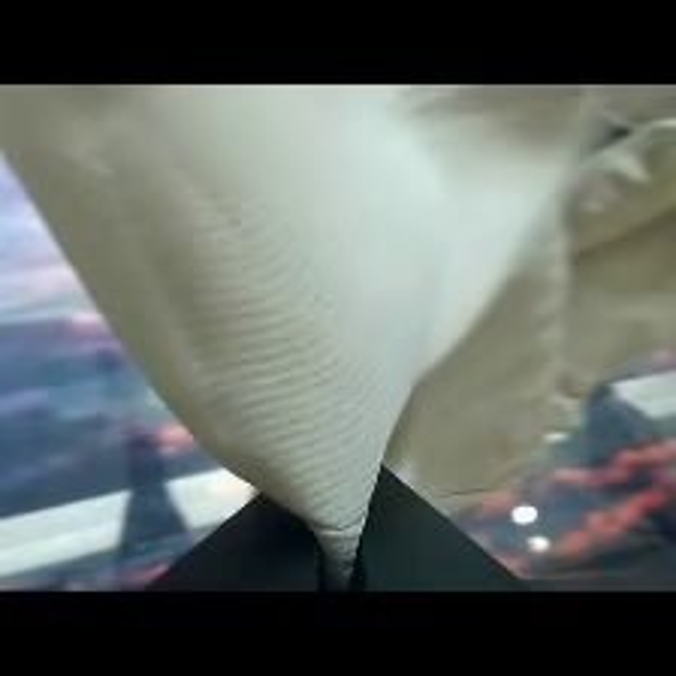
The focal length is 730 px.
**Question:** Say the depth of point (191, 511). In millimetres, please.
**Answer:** 375 millimetres

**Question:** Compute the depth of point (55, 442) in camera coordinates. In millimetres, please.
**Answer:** 352 millimetres

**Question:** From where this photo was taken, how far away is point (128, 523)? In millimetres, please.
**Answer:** 369 millimetres

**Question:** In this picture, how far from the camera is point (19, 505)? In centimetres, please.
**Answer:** 35.4 centimetres

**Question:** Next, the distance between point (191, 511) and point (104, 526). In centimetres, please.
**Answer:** 4.4 centimetres

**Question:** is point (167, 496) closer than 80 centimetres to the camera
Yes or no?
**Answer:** yes

